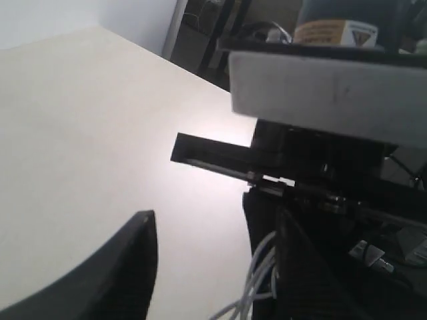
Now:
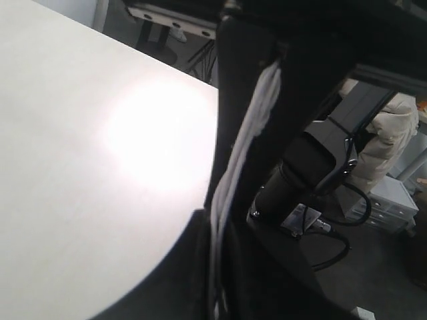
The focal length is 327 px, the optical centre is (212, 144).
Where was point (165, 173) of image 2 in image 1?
[225, 197]
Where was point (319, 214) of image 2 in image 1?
[383, 253]
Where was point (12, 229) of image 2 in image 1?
[94, 237]
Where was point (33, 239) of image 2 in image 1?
hidden
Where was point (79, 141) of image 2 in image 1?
[151, 161]
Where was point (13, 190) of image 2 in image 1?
[96, 202]
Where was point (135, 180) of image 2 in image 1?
[198, 201]
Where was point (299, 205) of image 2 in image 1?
[362, 241]
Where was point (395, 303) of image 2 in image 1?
out of view
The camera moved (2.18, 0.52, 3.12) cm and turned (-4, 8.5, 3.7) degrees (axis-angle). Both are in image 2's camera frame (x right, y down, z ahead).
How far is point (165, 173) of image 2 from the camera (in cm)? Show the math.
Match in image 1: (225, 197)
Lens distortion: small
Without the rotation = (225, 197) rotated by (4, -8.5, -3.7) degrees = (179, 175)
Parallax in x = 179 - 165 = 14 px
Pixels from centre = 179 - 212 = -33 px
Depth = (focal length · move right - pixels from centre · move ahead) / parallax = (327 · 2.18 - (-33) · 3.12) / 14 = (712.86 - (-102.96)) / 14 = 815.82 / 14 = 58.3 cm
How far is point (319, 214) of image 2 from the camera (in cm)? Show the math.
Match in image 1: (383, 253)
Lens distortion: small
Without the rotation = (383, 253) rotated by (4, -8.5, -3.7) degrees = (328, 213)
Parallax in x = 328 - 319 = 9 px, too small to triangulate
Estimated depth ≈ 52.6 cm
